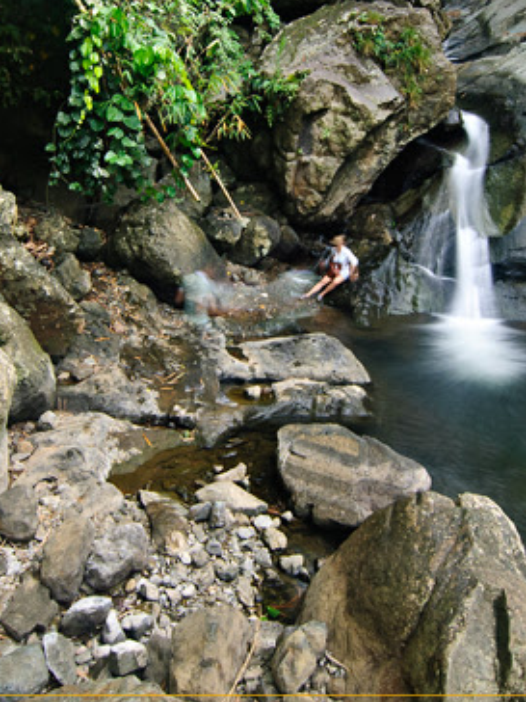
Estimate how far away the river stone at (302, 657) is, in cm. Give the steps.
Opposite edges: (313, 620), (282, 693)
Physical span: about 40.2 cm
Span in the image = sqrt((313 - 282)^2 + (693 - 620)^2) = 79 px
Focal length: about 550 px
Depth = focal length * physical span / span in the image = 550 * 40.2 / 79 = 279.9 cm
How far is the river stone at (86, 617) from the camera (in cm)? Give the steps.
Opposite edges: (66, 636), (106, 596)
Physical span: about 30.0 cm
Span in the image = sqrt((106 - 66)^2 + (636 - 596)^2) = 57 px
Depth = focal length * physical span / span in the image = 550 * 30.0 / 57 = 289.5 cm
